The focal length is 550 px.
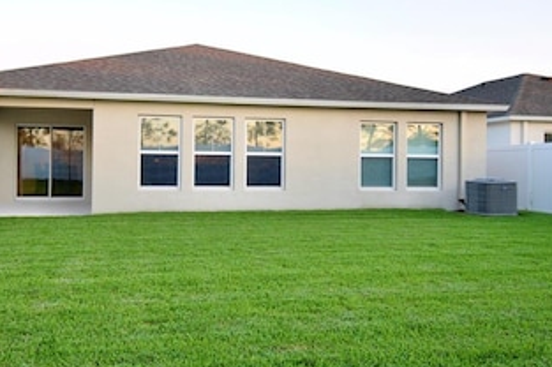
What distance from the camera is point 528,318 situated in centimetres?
487

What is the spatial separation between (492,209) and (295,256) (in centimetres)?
847

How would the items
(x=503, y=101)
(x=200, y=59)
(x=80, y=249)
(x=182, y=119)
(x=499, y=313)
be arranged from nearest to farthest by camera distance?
(x=499, y=313) → (x=80, y=249) → (x=182, y=119) → (x=200, y=59) → (x=503, y=101)

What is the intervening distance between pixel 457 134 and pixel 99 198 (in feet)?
31.5

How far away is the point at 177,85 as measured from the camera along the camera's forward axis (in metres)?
13.5

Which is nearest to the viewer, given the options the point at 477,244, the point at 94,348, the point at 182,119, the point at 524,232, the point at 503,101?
the point at 94,348

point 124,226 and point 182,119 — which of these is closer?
point 124,226

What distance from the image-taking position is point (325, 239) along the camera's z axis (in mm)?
9231

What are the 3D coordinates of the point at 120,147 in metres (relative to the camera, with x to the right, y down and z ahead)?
(-3.79, -0.88, 13.02)

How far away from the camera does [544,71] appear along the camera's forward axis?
90.2ft

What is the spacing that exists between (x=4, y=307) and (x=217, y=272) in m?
2.40

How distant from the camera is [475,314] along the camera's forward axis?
4.90 metres

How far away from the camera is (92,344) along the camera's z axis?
3736 mm

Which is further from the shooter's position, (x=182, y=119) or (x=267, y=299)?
(x=182, y=119)

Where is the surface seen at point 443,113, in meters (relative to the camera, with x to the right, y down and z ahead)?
(4.42, -1.90, 15.49)

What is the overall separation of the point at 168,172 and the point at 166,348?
10.1m

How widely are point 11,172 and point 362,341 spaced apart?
550 inches

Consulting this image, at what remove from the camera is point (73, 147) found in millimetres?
16205

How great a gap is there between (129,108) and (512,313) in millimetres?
10142

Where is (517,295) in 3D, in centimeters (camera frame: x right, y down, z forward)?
(228, 106, 569)

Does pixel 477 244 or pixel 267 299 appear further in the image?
pixel 477 244

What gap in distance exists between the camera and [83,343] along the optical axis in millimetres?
3764

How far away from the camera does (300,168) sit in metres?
14.4
